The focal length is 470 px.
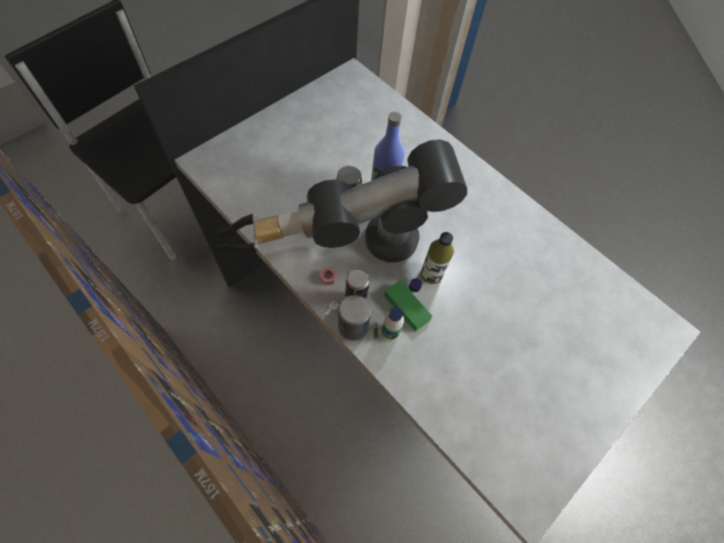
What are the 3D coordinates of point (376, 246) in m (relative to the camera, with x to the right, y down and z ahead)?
(0.036, -0.064, 1.197)

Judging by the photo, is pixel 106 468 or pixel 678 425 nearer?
pixel 106 468

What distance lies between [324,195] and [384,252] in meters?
0.239

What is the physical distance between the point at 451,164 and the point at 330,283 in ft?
1.361

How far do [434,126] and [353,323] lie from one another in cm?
75.3

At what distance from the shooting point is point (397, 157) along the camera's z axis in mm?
1126

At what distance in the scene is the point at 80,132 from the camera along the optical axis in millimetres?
2434

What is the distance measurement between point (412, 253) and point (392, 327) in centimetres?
25.7

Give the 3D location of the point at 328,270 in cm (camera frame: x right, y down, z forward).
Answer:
(-8.3, -0.3, 117.5)

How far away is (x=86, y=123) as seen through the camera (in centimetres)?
246.4

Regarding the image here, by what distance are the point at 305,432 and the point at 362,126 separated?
3.785 ft

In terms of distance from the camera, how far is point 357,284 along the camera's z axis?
103.4cm

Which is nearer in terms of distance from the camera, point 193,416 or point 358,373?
point 193,416

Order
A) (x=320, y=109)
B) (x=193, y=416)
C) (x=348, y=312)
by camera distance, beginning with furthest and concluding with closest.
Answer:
(x=320, y=109)
(x=348, y=312)
(x=193, y=416)

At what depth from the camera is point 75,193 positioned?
2.259m

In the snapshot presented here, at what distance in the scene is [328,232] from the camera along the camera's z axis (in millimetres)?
1033

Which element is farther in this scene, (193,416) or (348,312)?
(348,312)

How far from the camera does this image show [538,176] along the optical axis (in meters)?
2.460

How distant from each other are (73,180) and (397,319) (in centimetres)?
204.4

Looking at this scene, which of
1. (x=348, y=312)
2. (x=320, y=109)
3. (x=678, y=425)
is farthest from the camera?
(x=678, y=425)

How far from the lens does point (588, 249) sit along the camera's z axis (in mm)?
1270

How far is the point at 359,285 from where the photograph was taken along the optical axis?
1.034m

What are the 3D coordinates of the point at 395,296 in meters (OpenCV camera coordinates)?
(0.081, 0.061, 1.141)
